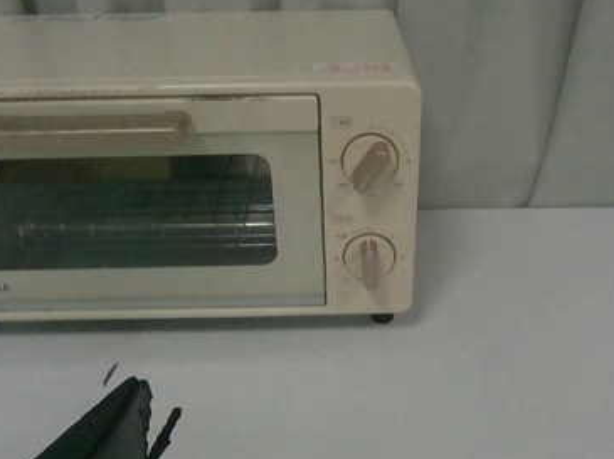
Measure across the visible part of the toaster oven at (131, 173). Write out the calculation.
Real size ≈ 22.7 cm
Edges: (128, 16), (134, 316)
Apparent size = sqrt((134 - 128)^2 + (316 - 16)^2) = 300 px
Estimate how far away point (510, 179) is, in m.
0.611
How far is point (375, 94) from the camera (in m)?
0.388
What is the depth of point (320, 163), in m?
0.416
